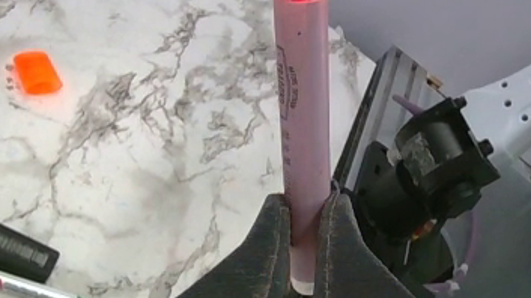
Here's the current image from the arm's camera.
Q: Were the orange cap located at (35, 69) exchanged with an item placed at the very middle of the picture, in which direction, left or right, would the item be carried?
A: left
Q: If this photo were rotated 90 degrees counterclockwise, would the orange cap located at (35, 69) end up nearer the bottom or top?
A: bottom
